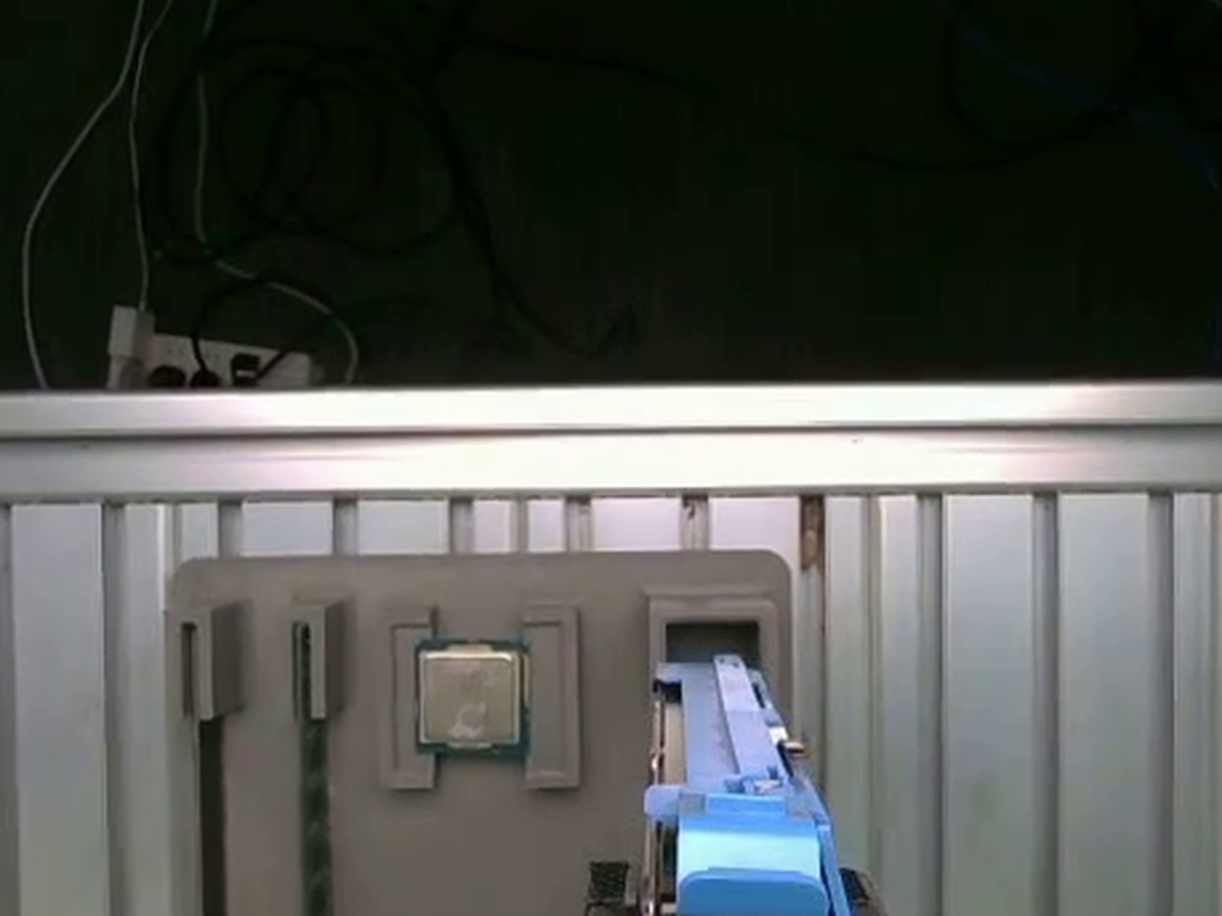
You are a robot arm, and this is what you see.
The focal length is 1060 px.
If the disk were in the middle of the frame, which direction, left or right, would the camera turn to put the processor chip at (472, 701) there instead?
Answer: Left
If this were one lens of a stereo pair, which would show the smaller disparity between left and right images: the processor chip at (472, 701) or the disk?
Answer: The processor chip
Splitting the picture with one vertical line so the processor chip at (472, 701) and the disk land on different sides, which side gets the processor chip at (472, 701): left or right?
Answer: Left
